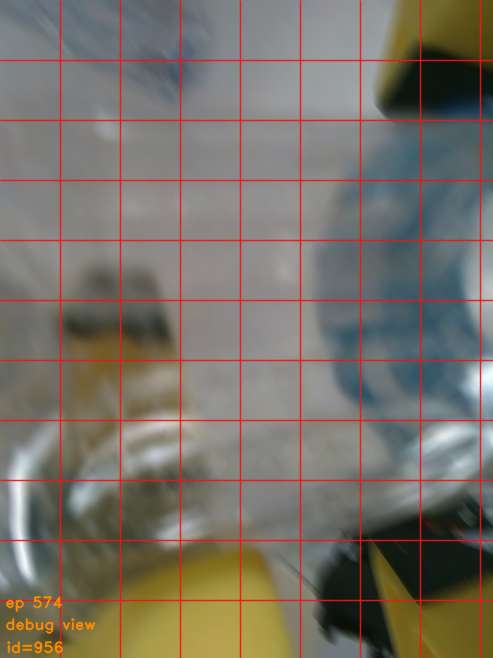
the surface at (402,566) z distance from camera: 80 millimetres
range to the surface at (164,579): 39 millimetres
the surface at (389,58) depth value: 83 millimetres
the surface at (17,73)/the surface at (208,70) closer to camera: the surface at (208,70)
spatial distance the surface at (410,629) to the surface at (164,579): 57 millimetres
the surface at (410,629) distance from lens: 72 millimetres
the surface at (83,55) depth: 270 millimetres
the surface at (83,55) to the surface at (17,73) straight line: 128 millimetres
